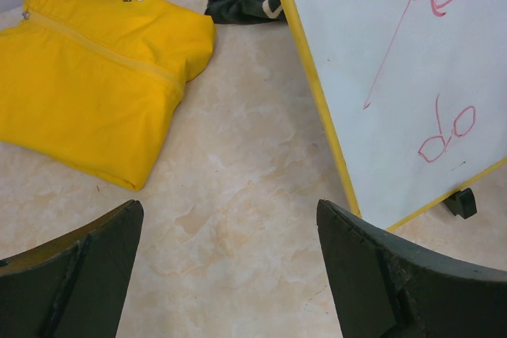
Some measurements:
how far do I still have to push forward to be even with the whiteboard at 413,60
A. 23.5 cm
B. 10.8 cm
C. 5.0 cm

B

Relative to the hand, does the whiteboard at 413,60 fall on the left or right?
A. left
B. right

B

